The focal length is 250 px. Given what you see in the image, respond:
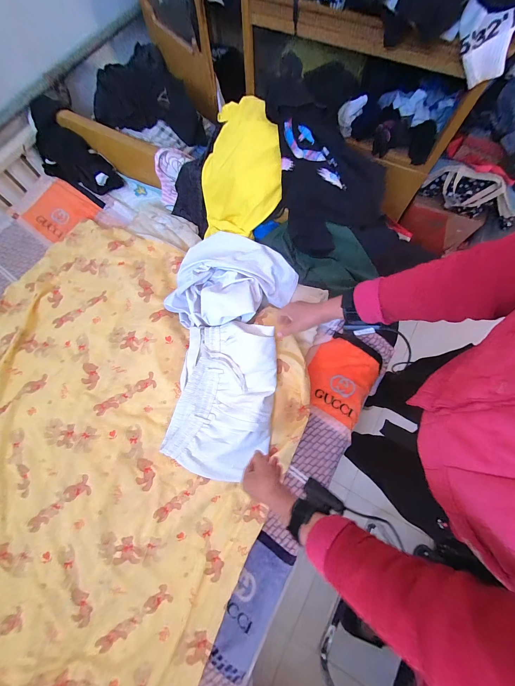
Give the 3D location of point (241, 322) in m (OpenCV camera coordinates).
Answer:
(-0.043, -0.056, 0.685)

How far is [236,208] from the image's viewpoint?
755mm

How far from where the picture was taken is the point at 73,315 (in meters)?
0.806

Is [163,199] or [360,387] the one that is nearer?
[360,387]

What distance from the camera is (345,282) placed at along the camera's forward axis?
70.0cm

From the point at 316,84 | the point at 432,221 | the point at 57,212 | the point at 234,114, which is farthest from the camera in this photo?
the point at 432,221

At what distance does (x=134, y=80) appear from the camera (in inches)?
32.34

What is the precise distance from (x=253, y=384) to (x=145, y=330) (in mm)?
365

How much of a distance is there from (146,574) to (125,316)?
27.22 inches

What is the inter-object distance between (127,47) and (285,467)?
5.867 ft

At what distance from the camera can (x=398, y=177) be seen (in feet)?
3.601

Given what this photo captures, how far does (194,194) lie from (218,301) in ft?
1.394

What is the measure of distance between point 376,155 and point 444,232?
0.533 meters

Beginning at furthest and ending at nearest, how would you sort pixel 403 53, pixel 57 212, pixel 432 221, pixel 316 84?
1. pixel 432 221
2. pixel 316 84
3. pixel 57 212
4. pixel 403 53

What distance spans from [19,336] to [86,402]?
317mm

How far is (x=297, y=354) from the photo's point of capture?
0.688m

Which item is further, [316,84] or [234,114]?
[316,84]

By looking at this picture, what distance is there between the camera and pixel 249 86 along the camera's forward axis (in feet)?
3.866

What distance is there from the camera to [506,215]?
1.137 m

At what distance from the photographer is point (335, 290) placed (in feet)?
2.337

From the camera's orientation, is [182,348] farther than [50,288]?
No

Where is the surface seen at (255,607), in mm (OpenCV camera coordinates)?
(-6, 655, 625)

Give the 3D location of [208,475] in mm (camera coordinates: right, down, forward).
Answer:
(-131, 351, 666)
